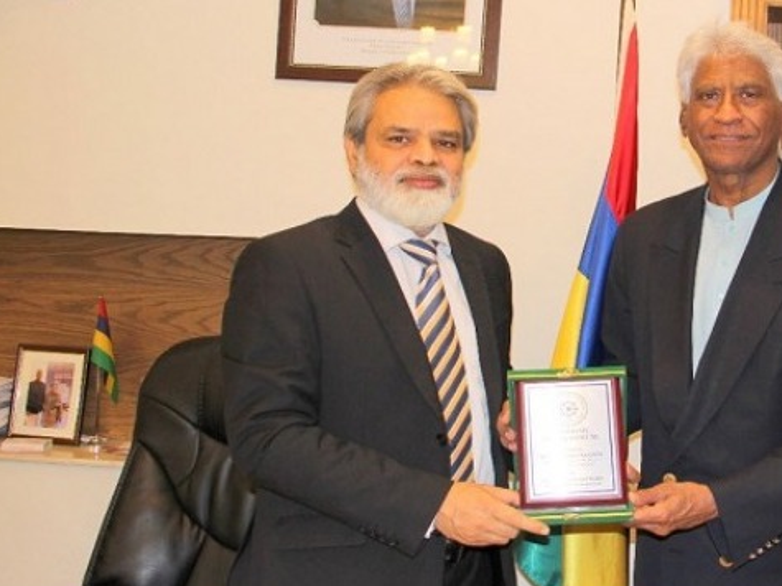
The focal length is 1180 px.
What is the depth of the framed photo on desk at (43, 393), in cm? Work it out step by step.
Edges: (54, 346), (43, 438)
Real size ≈ 27.5 cm
Size in the image = √((54 - 43)² + (438 - 346)²) = 93 px
Depth = focal length · real size / size in the image = 1180 · 27.5 / 93 = 348.9 cm
